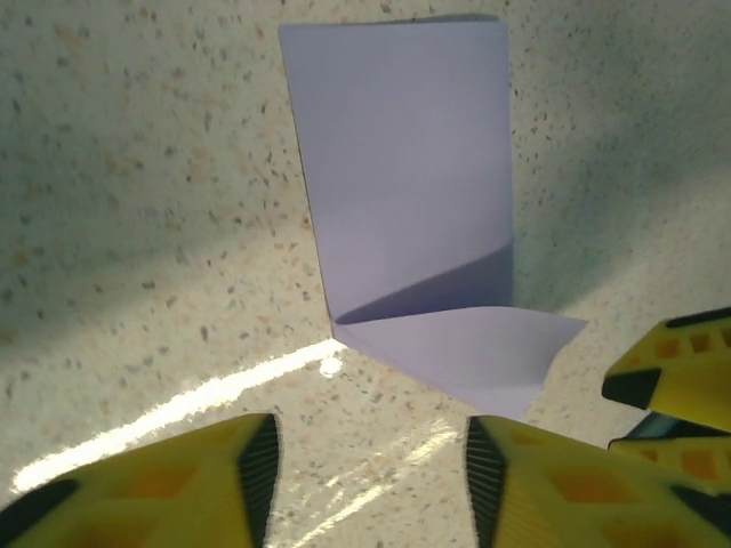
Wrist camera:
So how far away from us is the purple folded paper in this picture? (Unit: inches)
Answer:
6.5
